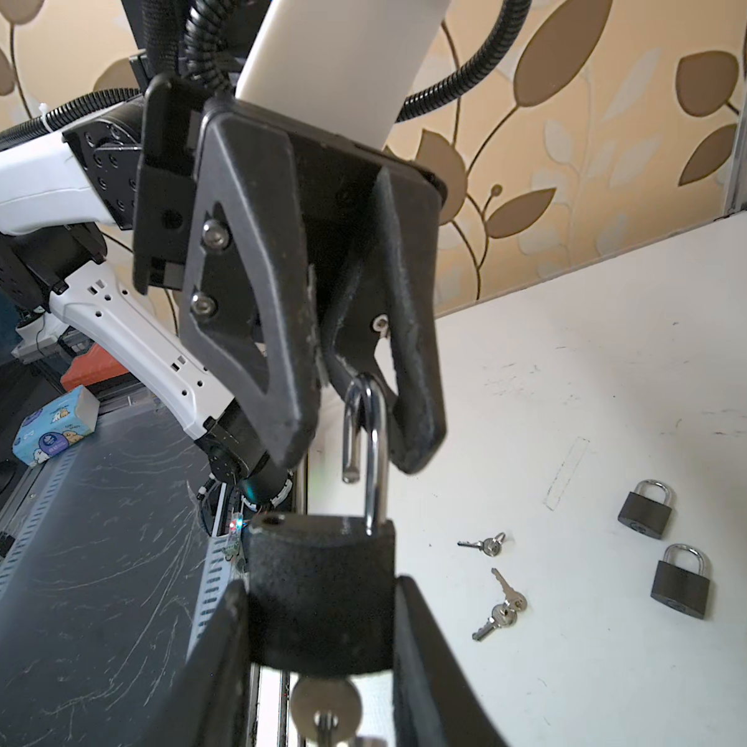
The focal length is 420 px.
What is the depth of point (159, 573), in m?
0.52
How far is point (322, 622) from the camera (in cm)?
8.8
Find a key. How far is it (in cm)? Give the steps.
Position in the image: (325, 708)
Opposite edges: (290, 712), (362, 712)
Size in the image = 362 − 290 = 72 px
True size ≈ 1.5 cm
Distance = focal length × true size ÷ size in the image = 420 × 1.5 ÷ 72 = 8.8 cm
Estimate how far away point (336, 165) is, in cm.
12.7
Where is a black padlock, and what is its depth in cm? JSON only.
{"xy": [320, 595], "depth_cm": 8.8}
